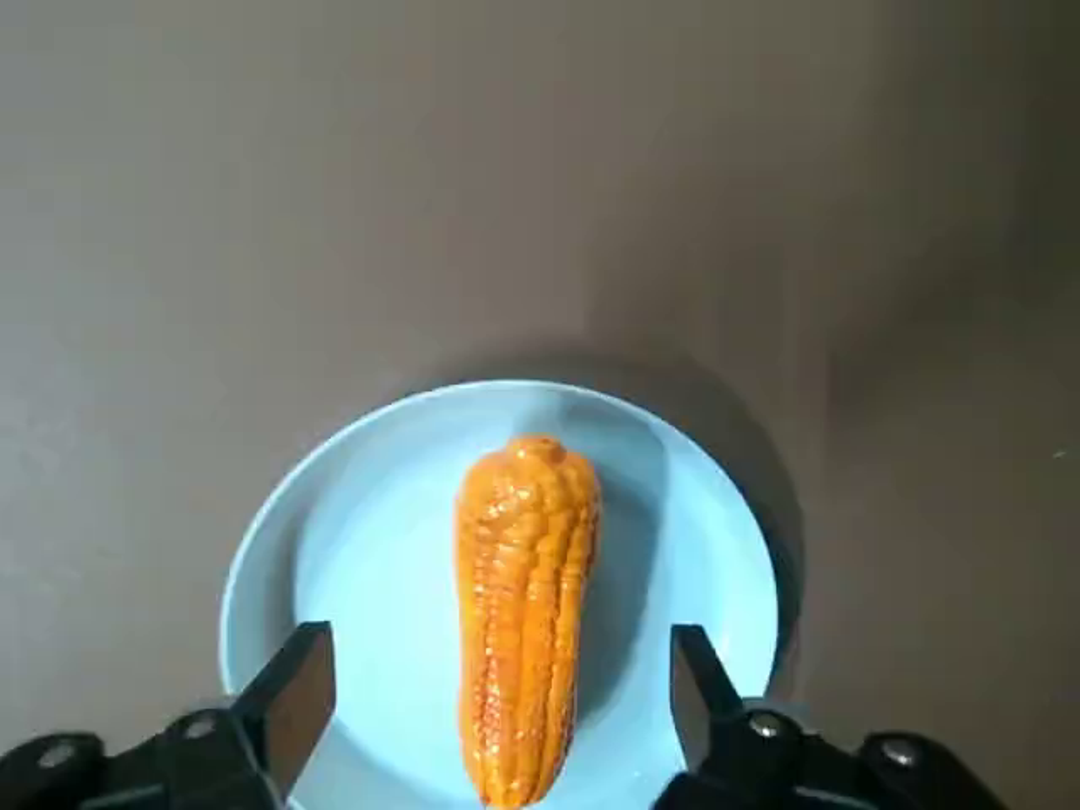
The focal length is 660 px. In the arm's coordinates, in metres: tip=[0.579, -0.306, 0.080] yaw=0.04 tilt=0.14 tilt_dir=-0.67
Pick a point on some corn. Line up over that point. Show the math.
Corn: at (529, 572)
Going straight down, the gripper lands at: (500, 570)
Gap right in the image ~ 0.009 m
Gap up in the image ~ 0.000 m
Image right, in the arm's axes = (cos(yaw), sin(yaw)) = (cos(0.04), sin(0.04)) = (0.999, 0.040)
Image up, in the arm's axes = (-sin(yaw), cos(yaw)) = (-0.040, 0.999)
Move = gap right * image right + gap up * image up = 0.009 * (0.999, 0.040) + 0.000 * (-0.040, 0.999) = (0.009, 0.000) m
New position = tip + move = (0.579, -0.306) + (0.009, 0.000) = (0.588, -0.306) m
Length of the move = sqrt(0.009**2 + 0.000**2) = 0.009 m
Already lined up (within 0.02 m)? 0.009 < 0.02, so yes
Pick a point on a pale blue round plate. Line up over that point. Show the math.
Pale blue round plate: at (694, 540)
Going straight down, the gripper lands at: (500, 570)
Gap right in the image ~ 0.070 m
Gap up in the image ~ -0.008 m, after correcting for the viewing angle (in raw pixels, the point is above the landing spot)
Image right, in the arm's axes = (cos(yaw), sin(yaw)) = (cos(0.04), sin(0.04)) = (0.999, 0.040)
Image up, in the arm's axes = (-sin(yaw), cos(yaw)) = (-0.040, 0.999)
Move = gap right * image right + gap up * image up = 0.070 * (0.999, 0.040) + (-0.008) * (-0.040, 0.999) = (0.070, -0.005) m
New position = tip + move = (0.579, -0.306) + (0.070, -0.005) = (0.649, -0.311) m
Length of the move = sqrt(0.070**2 + (-0.005)**2) = 0.070 m
Already lined up (within 0.02 m)? 0.070 >= 0.02, so no
